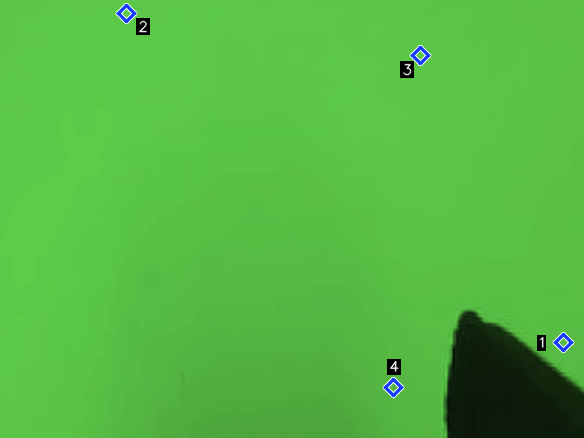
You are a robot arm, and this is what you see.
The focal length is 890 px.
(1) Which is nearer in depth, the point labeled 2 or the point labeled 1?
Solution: the point labeled 1
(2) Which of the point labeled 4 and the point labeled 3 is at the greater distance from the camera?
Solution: the point labeled 3
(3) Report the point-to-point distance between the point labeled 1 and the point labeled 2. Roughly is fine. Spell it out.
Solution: twenty-seven centimetres
